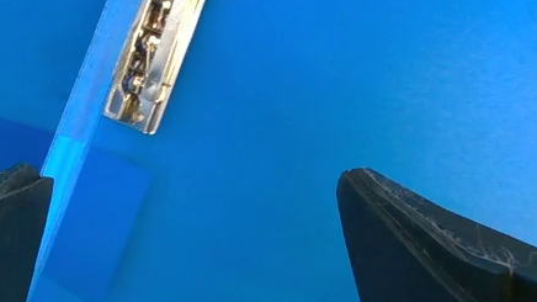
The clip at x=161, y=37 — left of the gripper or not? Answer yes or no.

Yes.

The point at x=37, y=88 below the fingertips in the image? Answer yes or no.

No.

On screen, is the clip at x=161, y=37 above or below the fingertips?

In the picture, the clip at x=161, y=37 is above the fingertips.

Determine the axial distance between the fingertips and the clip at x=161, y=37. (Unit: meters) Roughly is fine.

Looks like 0.13m.

